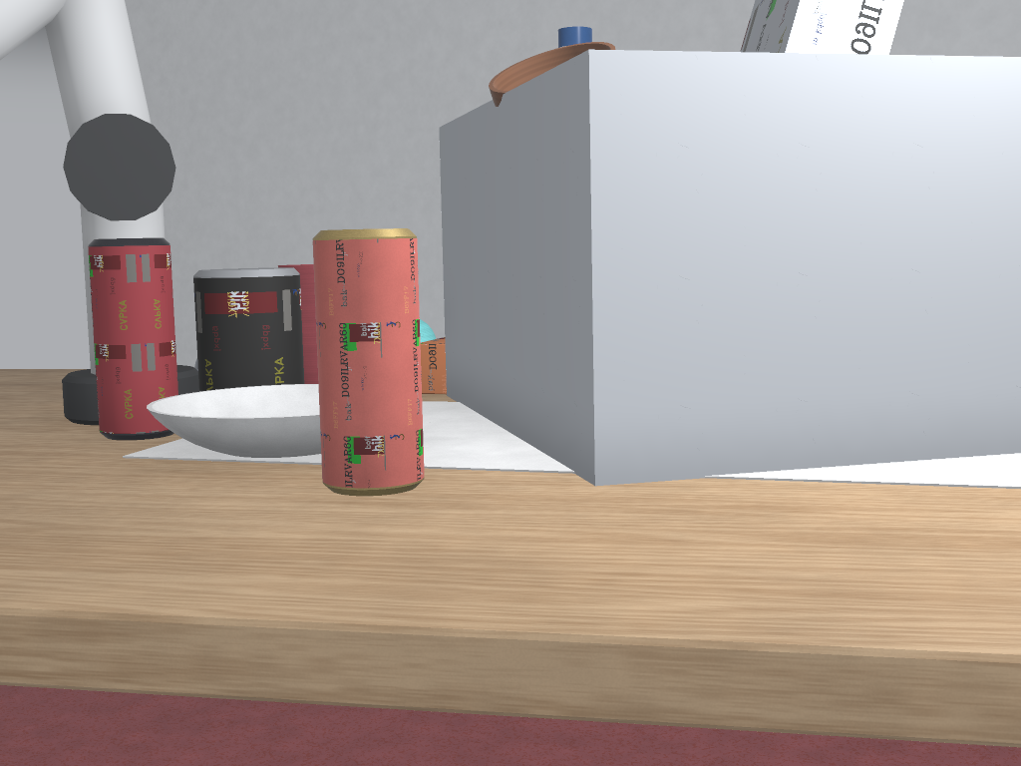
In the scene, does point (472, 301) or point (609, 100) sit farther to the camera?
point (472, 301)

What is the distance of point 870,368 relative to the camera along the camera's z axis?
658 millimetres

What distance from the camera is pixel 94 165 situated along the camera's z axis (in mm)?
862

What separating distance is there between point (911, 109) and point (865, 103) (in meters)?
0.027

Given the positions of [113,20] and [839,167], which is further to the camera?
[113,20]

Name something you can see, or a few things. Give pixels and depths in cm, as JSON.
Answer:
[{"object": "bowl", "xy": [246, 431], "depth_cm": 68.6}]

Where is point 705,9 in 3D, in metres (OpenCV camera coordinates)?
(0.728, -1.395, 4.530)

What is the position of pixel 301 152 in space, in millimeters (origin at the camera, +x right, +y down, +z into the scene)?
(-958, -1058, 5559)

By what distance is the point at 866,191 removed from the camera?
64.6cm

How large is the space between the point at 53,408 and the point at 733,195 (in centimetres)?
61.6

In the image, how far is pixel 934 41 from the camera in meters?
4.139

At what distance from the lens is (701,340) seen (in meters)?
0.632

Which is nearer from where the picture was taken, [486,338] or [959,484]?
[959,484]

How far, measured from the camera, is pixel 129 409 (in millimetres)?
804

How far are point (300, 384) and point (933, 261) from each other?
42.1 centimetres

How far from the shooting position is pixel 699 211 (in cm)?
62.4

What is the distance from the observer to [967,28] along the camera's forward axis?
4.082 metres

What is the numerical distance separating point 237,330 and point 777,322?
0.379 metres
